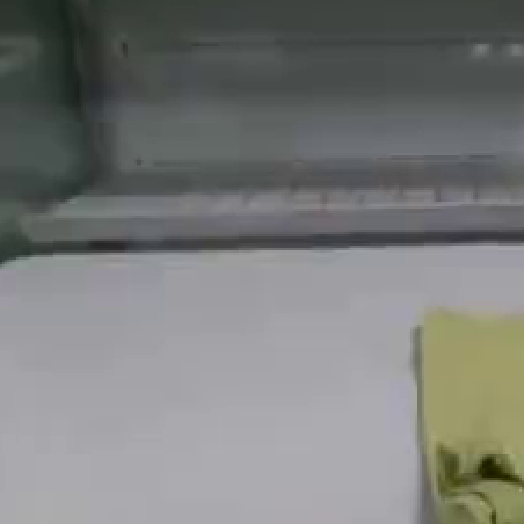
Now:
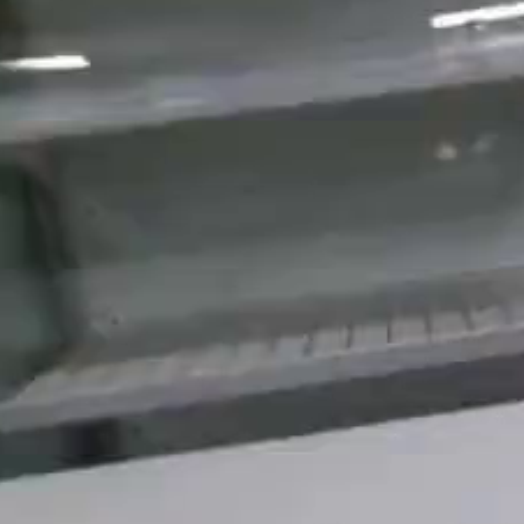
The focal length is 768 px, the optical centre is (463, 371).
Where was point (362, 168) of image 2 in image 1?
[394, 37]
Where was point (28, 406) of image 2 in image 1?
[60, 219]
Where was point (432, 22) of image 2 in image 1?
out of view
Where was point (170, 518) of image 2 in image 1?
[191, 294]
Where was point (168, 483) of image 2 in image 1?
[190, 272]
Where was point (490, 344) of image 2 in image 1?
[494, 217]
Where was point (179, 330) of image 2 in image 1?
[203, 175]
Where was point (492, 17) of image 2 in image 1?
out of view
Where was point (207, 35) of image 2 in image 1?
out of view
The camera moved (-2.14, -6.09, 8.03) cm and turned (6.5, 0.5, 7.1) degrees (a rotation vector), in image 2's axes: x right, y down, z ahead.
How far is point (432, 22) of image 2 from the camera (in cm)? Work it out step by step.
In image 1: out of view, so can't triangulate
Depth by eye ≈ 130.4 cm
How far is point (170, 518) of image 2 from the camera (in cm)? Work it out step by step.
In image 1: (191, 294)
Lens distortion: small
Without the rotation = (191, 294) rotated by (-6.5, -0.5, -7.1) degrees = (182, 416)
Parallax in y = 416 - 518 = -102 px
Pixels from centre = 416 - 371 = 45 px
Depth = (focal length · move down - pixels from centre · move ahead) / parallax = (768 · (-6.09) - 45 · 8.03) / (-102) = (-4677.12 - 361.35) / (-102) = -5038.47 / (-102) = 49.4 cm
